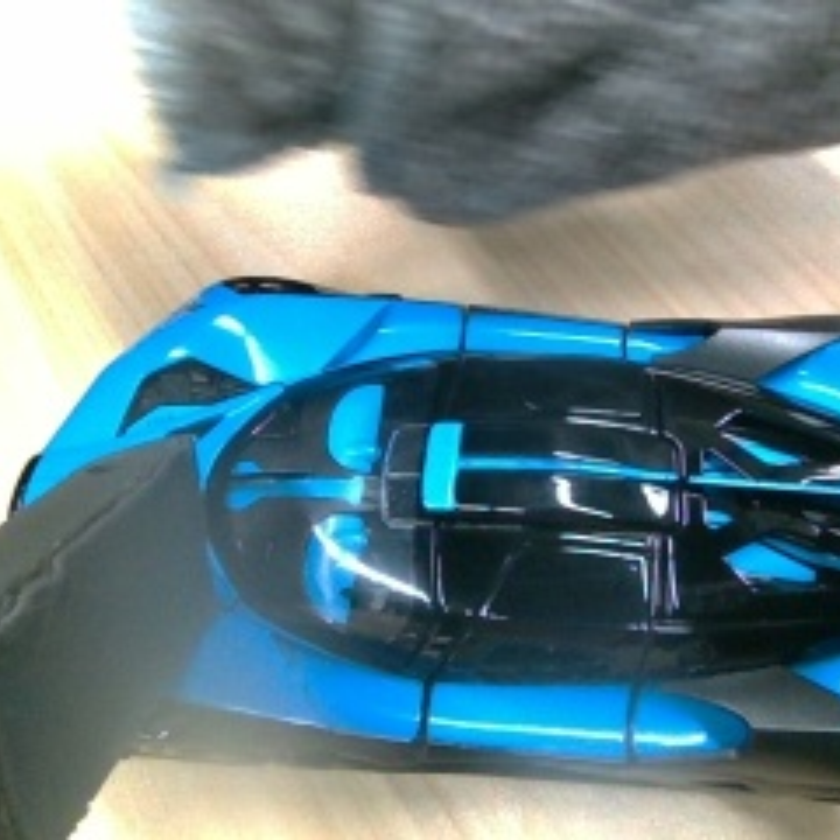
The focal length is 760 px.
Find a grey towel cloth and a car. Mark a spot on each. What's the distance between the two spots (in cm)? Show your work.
Grey towel cloth: pixel (750, 85), depth ≈ 9.3 cm
Car: pixel (582, 533), depth ≈ 9.0 cm
Offset in the image plane ≈ 5.8 cm
Depth offset = 9.3 - 9.0 = 0.3 cm
Total distance = √(offset in the image plane² + depth offset²) = √(5.8² + 0.3²) = 5.8 cm
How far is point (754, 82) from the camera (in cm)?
9.2
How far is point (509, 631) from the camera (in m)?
0.09
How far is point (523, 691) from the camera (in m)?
0.09
